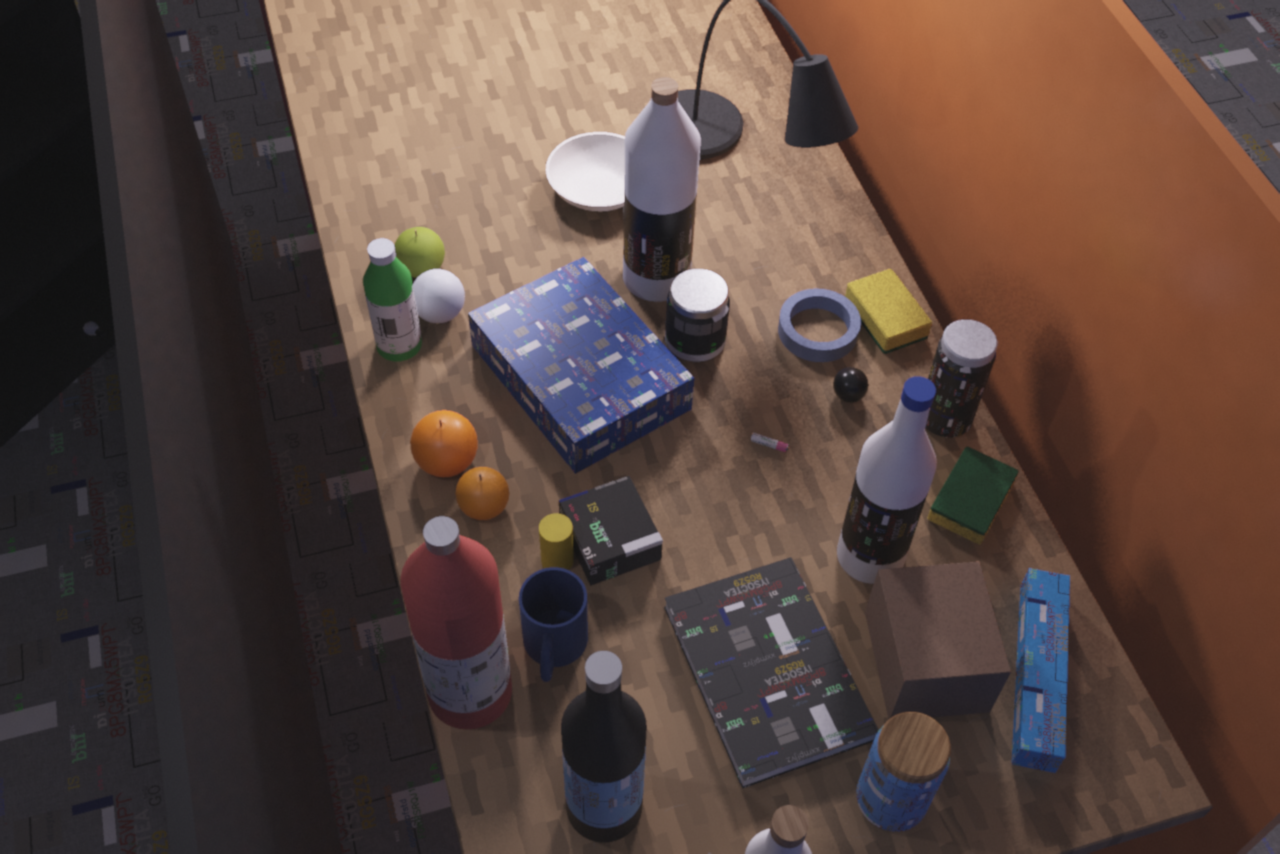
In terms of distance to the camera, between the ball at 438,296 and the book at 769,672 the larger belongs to the ball.
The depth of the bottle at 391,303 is 5.3 feet.
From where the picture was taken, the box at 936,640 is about 4.5 feet away.
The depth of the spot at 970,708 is 4.7 feet.
